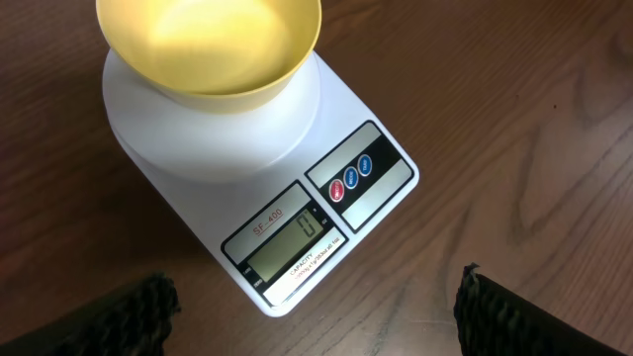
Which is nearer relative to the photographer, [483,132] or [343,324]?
[343,324]

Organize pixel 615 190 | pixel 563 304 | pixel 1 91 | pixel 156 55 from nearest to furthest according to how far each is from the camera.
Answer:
1. pixel 156 55
2. pixel 1 91
3. pixel 563 304
4. pixel 615 190

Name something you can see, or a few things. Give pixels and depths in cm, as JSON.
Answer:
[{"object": "pale yellow bowl", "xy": [213, 49], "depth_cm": 21.2}]

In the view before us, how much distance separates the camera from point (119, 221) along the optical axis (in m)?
0.21

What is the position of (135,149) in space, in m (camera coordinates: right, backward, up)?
(-0.113, -0.196, 0.018)

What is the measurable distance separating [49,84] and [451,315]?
338 mm

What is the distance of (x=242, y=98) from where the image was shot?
6.75 inches

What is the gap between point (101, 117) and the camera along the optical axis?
0.759 ft

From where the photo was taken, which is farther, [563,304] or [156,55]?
[563,304]

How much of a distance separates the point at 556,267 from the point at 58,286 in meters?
0.36

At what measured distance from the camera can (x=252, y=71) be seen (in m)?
0.21

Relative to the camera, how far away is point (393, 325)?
0.736 ft

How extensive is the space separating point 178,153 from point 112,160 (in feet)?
0.21

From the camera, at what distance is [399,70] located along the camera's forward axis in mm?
284

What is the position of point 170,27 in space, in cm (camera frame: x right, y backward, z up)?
(-9.7, -20.8, 9.9)

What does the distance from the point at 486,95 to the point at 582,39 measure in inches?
5.77

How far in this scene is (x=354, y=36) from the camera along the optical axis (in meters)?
0.29

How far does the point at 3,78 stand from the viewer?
0.23 m
